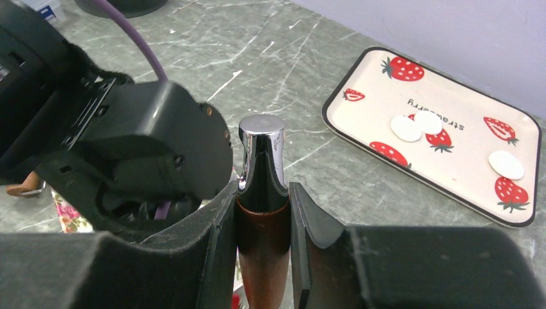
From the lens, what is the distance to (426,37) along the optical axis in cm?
57.2

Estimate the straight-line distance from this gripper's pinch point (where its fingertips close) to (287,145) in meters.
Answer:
0.299

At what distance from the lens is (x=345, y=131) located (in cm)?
47.0

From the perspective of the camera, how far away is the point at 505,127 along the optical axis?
20.23 inches

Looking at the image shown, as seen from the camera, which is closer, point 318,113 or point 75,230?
point 75,230

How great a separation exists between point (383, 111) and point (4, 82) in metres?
0.494

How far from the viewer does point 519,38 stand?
491 mm

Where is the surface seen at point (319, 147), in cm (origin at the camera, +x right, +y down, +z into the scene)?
(6.7, -1.0, 45.2)

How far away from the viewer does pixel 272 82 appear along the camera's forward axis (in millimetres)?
518

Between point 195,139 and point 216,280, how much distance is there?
81 mm

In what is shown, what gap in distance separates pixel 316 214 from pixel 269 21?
612mm

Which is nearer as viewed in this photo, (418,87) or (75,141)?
(75,141)

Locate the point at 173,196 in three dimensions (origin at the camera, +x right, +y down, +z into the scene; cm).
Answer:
(-5.5, 2.3, 14.7)

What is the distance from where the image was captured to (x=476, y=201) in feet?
1.385

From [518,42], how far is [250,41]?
0.497 metres

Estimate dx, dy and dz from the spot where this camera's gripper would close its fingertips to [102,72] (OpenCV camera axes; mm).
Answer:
(-100, -67, 17)

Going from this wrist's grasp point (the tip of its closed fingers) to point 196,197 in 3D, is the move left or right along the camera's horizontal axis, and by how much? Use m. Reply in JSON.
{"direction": "left", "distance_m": 0.037}

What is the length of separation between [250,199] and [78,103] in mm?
116

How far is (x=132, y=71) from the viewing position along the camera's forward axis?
1.628 feet

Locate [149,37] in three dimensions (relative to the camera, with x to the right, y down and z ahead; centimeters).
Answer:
(-25.6, -23.1, 55.1)

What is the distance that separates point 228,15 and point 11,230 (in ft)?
1.743

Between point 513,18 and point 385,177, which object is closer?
point 385,177

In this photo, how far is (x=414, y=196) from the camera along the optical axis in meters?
0.420

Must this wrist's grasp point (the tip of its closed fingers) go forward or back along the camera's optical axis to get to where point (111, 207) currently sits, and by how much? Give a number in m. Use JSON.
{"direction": "forward", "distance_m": 0.028}

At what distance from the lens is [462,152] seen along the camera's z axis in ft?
1.548

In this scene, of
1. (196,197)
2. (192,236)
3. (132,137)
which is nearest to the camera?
(192,236)

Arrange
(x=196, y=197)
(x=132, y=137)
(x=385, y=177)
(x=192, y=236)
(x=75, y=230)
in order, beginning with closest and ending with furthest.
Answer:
(x=192, y=236), (x=132, y=137), (x=196, y=197), (x=75, y=230), (x=385, y=177)
